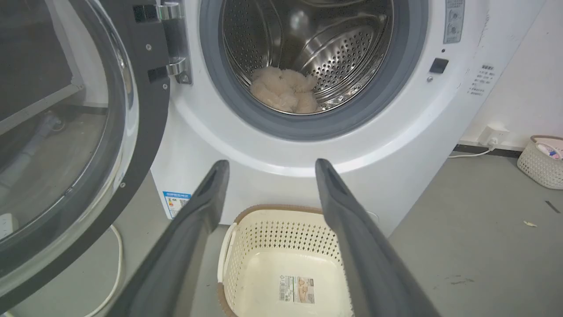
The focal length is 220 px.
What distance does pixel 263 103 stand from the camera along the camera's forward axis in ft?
1.59

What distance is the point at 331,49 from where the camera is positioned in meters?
0.67

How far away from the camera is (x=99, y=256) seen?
1.686 ft

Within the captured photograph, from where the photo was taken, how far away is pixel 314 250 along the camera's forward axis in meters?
0.56

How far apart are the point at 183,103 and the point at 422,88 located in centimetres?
42.0

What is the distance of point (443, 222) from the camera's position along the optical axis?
0.69m

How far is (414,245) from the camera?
0.62 m

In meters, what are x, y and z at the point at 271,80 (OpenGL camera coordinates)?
(-0.020, 0.182, -0.538)

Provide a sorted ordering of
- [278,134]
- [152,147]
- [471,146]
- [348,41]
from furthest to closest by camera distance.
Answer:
[471,146] → [348,41] → [278,134] → [152,147]

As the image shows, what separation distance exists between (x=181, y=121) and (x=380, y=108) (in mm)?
362

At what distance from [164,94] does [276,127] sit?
0.20 meters

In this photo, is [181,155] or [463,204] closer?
[181,155]

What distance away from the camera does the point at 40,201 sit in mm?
229

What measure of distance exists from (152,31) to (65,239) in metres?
0.25

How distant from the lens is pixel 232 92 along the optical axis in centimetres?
37.7

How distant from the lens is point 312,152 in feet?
1.46

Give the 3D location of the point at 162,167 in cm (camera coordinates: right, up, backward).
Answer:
(-25.5, -3.1, -46.4)

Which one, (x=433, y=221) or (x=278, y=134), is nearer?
(x=278, y=134)

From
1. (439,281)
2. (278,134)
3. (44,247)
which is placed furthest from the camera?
(439,281)

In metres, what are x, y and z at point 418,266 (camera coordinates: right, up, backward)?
(0.379, -0.309, -0.566)

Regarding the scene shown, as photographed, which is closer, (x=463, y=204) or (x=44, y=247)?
(x=44, y=247)

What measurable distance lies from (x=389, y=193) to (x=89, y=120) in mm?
544

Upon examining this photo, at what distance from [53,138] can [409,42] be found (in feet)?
1.59
